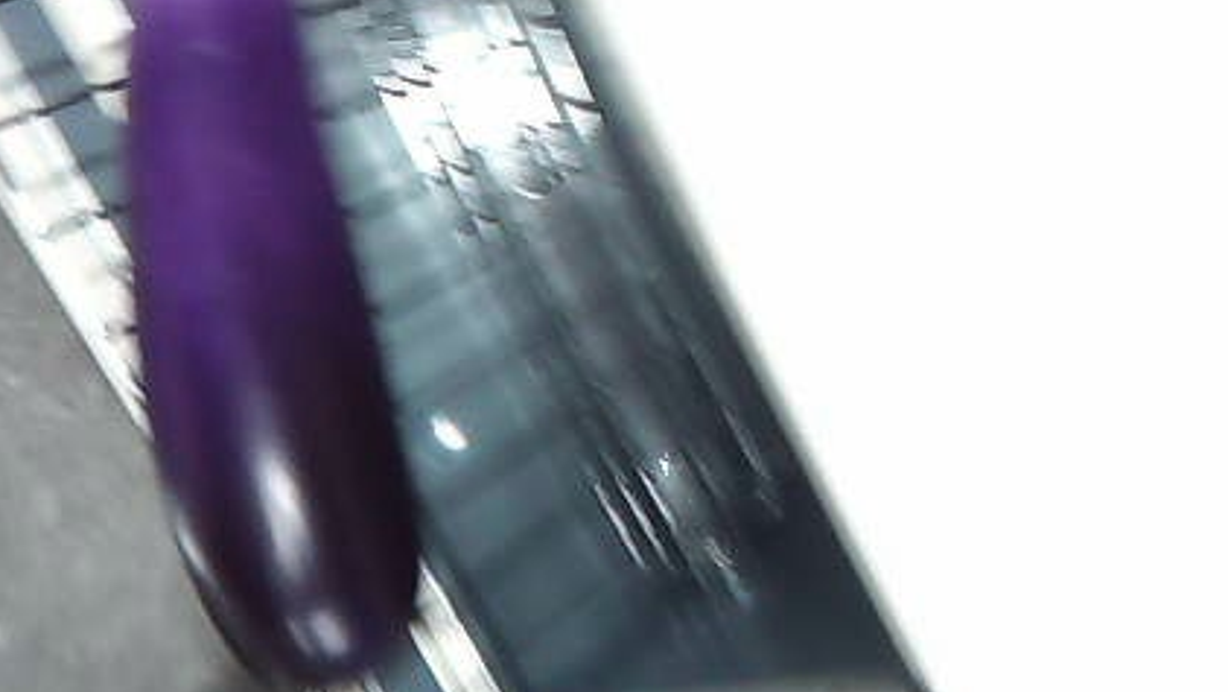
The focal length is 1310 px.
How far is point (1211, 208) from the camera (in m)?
0.290
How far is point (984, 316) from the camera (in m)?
0.237
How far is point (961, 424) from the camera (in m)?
0.230
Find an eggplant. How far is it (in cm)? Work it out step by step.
Position in the image: (258, 316)
Opposite edges: (132, 290), (351, 240)
Span in pixels = sqrt((351 - 132)^2 + (290 - 240)^2) = 225 px
Actual span ≈ 4.3 cm
Depth = focal length * actual span / span in pixels = 1310 * 4.3 / 225 = 25.0 cm
